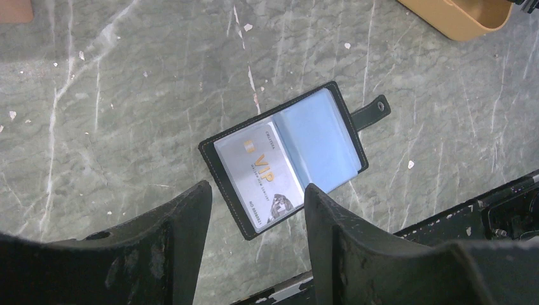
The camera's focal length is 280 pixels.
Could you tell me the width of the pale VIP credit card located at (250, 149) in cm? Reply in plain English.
To fit around the pale VIP credit card located at (250, 149), the fingers should spread 5.9 centimetres.
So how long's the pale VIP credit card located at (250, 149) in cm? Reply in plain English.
Taking its longest dimension, the pale VIP credit card located at (250, 149) measures about 9.3 centimetres.
